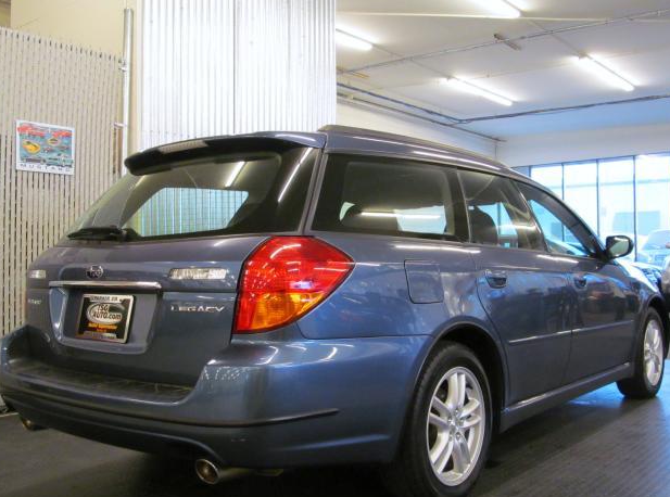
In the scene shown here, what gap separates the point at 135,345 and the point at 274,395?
0.59 metres

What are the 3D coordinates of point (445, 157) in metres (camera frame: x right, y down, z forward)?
(0.53, -0.43, 2.97)

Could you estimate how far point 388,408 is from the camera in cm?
222

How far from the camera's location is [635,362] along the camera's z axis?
14.0 feet

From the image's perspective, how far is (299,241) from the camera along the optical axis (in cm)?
211

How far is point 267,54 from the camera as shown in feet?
19.9

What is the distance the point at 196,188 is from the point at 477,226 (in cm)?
131

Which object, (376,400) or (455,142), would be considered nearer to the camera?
(376,400)

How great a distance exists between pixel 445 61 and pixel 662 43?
3839 millimetres

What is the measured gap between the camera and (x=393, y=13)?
9.48 m

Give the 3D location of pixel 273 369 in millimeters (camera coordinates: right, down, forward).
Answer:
(-191, 373, 1928)

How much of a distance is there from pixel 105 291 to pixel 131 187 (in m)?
0.65

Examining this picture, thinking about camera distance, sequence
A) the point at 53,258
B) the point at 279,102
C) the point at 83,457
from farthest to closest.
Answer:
the point at 279,102 → the point at 83,457 → the point at 53,258

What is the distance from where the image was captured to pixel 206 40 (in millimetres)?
5534

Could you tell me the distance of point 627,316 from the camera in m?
4.01

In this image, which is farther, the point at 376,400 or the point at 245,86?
the point at 245,86

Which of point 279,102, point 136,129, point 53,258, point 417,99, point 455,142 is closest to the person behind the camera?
point 53,258

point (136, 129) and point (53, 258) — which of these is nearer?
point (53, 258)

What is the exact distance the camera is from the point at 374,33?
34.0 ft

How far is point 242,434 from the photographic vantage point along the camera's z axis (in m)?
1.91

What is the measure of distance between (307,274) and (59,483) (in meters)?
1.83

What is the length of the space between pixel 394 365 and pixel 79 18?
5014mm

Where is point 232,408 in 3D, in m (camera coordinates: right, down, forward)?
(-0.31, 0.49, 1.91)
